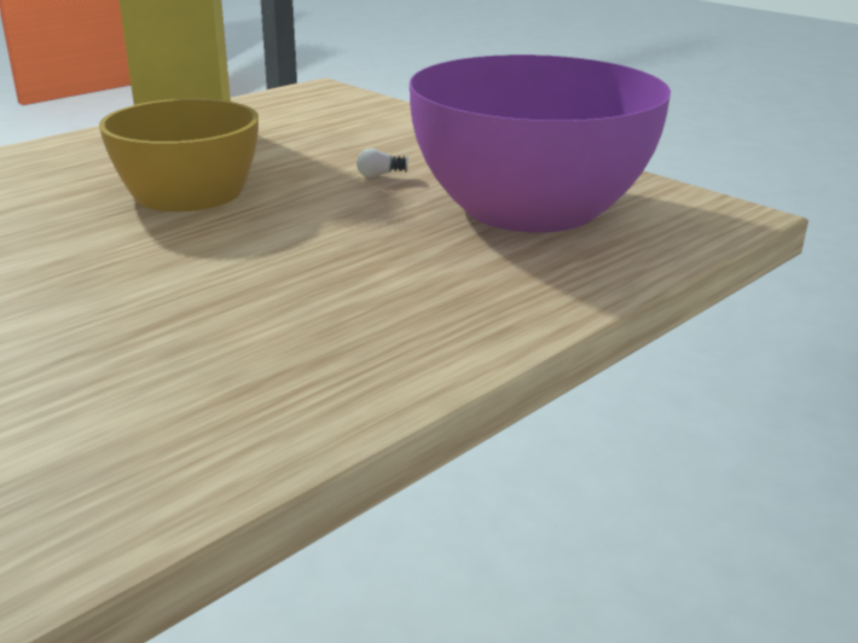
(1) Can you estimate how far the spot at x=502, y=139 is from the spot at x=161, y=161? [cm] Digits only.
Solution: 23.7
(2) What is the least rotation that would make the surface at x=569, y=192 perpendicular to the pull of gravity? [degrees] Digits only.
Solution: 65
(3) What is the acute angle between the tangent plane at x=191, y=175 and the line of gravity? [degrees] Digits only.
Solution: 16
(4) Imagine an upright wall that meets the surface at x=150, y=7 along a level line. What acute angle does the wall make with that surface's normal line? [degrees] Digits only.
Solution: 90
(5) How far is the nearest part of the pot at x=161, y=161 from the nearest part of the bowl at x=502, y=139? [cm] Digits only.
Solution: 11.4
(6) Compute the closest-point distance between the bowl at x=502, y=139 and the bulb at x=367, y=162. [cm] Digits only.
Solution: 3.6
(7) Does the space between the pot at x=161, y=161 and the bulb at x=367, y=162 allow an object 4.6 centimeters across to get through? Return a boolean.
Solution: true
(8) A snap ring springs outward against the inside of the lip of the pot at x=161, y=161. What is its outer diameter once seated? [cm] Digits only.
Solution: 10.6
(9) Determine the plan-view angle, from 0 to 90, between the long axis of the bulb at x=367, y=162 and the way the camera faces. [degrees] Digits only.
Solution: 89
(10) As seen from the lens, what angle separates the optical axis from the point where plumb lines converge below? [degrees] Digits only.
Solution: 62
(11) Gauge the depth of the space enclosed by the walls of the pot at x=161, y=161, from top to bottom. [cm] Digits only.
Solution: 4.9
